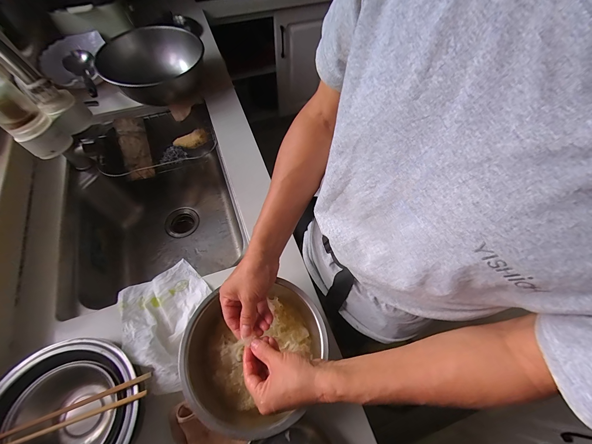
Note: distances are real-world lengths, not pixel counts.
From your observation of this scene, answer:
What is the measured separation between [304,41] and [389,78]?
1.592 metres

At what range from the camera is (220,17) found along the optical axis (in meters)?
1.193

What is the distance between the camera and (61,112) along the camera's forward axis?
44.0cm

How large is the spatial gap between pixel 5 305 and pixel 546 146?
30.90 inches

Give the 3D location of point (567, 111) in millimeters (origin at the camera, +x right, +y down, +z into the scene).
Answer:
(138, -56, 132)

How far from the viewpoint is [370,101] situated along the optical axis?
224 mm

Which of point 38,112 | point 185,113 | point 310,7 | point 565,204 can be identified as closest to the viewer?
point 565,204

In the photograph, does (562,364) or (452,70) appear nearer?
(452,70)

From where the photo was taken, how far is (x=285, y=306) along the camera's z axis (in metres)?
0.486

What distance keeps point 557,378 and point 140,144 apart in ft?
3.185

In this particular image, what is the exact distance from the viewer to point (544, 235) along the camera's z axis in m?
0.158

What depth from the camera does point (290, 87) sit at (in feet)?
5.449

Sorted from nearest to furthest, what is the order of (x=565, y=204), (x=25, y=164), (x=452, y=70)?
1. (x=565, y=204)
2. (x=452, y=70)
3. (x=25, y=164)

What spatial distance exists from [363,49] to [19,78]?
20.99 inches

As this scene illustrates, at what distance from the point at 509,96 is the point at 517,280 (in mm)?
127

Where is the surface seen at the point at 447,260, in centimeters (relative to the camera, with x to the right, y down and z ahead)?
(12.7, 3.2, 21.9)

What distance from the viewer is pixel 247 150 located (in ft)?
2.418

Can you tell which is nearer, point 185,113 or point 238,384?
point 238,384

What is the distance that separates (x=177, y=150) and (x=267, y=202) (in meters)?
0.554

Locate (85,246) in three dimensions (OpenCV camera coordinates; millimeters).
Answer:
(-522, 62, 646)

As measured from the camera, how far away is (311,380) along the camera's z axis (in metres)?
0.312

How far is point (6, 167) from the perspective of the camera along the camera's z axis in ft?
1.980

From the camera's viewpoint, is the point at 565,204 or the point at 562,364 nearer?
the point at 565,204
